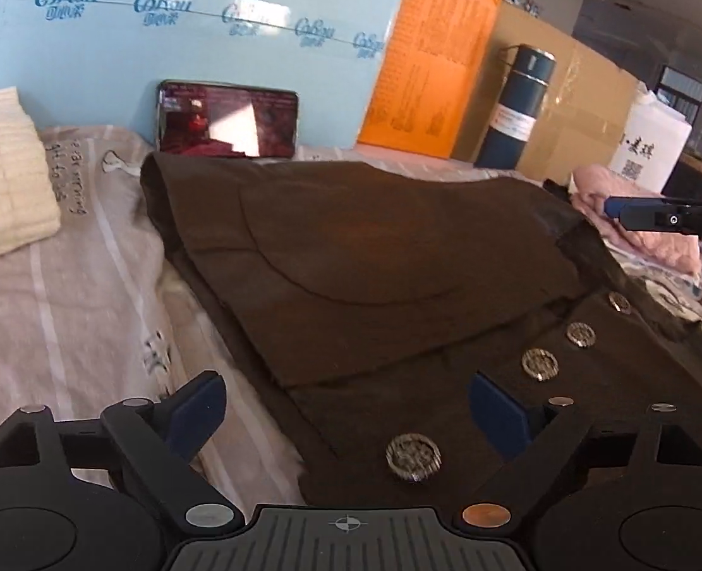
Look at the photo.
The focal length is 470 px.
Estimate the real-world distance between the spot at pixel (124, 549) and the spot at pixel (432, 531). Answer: About 43 mm, straight-line.
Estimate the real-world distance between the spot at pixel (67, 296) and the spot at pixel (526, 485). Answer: About 212 mm, straight-line.
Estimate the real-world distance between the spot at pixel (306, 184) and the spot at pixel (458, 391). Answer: About 205 mm, straight-line.
